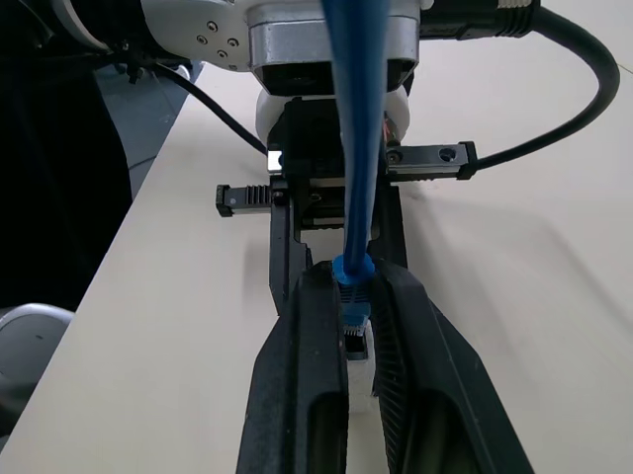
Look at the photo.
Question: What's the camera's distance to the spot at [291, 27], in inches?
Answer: I'd estimate 3.8 in.

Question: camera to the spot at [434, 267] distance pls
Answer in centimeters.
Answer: 18.5 cm from the camera.

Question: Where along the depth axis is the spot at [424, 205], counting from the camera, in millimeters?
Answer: Around 212 mm.

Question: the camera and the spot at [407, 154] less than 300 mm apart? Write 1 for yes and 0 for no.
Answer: 1

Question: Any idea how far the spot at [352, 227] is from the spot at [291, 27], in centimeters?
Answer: Roughly 5.6 cm in a straight line.

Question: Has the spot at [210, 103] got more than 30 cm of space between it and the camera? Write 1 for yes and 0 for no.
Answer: 0

